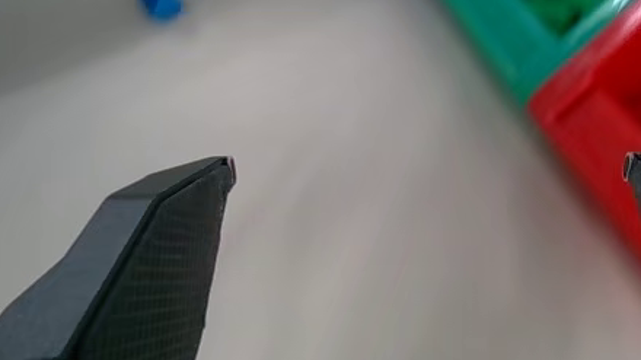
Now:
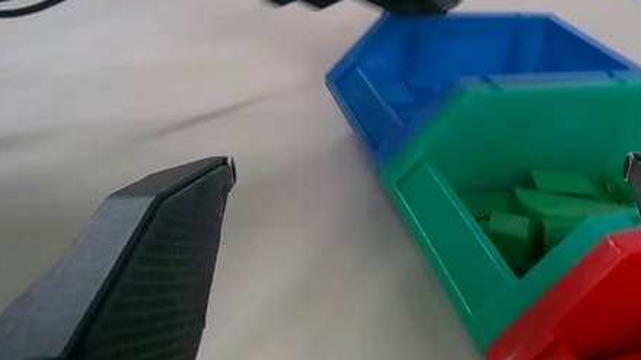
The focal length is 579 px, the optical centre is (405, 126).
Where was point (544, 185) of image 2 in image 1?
out of view
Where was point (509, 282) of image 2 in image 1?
[550, 40]
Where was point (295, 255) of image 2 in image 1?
[342, 40]
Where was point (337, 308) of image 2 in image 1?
[384, 81]
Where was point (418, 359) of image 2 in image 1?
[462, 120]
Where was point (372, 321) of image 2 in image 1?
[417, 92]
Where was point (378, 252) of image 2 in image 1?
[420, 40]
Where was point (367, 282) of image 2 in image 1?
[412, 62]
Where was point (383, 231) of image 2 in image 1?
[425, 23]
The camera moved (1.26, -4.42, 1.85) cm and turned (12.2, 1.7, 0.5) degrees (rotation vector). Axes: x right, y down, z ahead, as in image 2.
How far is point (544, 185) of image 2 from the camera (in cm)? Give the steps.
Match in image 1: out of view, so can't triangulate
Depth by eye ~ 30.4 cm
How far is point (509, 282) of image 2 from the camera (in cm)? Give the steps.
Match in image 1: (550, 40)
Lens distortion: small
Without the rotation = (550, 40) rotated by (-12.2, -1.7, -0.5) degrees = (530, 163)
Parallax in y = 163 - 282 = -119 px
Pixels from centre = 163 - 126 = 37 px
Depth = (focal length * move down - pixels from centre * move ahead) / parallax = (579 * (-4.42) - 37 * 1.85) / (-119) = (-2559.18 - 68.45) / (-119) = -2627.63 / (-119) = 22.1 cm
